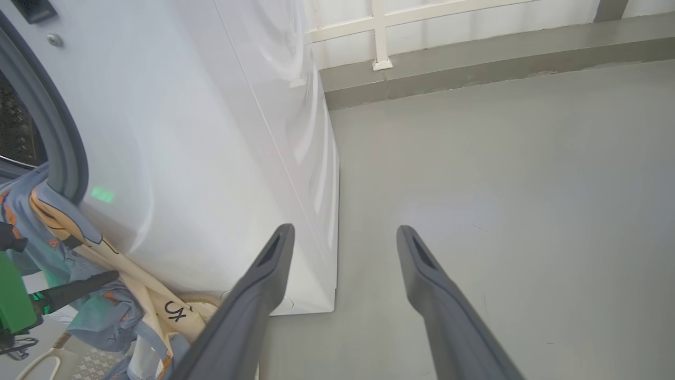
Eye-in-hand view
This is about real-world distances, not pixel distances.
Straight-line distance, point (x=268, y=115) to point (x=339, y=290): 29.7 cm.
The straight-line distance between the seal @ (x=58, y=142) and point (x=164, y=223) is 9.8 cm.
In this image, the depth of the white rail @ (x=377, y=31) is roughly 70.5 cm.
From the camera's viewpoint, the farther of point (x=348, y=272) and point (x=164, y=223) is point (x=348, y=272).
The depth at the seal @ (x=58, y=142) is 18.8 cm.
